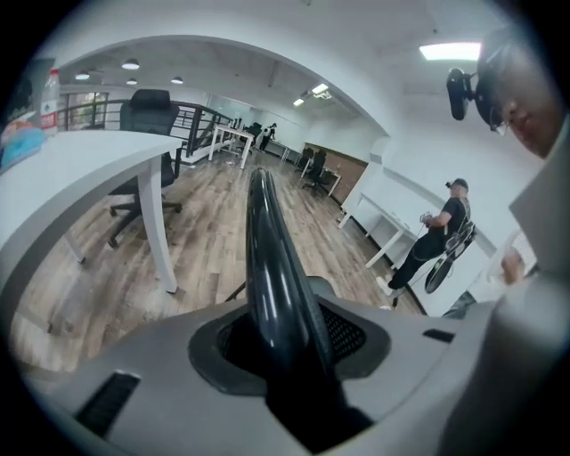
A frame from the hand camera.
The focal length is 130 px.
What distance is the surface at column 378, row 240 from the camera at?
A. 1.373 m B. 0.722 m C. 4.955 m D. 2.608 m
D.
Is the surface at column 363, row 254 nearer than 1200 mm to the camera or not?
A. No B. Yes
A.
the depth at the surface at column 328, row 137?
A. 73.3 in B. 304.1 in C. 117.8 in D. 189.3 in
D.
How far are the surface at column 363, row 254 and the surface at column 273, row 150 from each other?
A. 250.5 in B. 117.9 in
A.
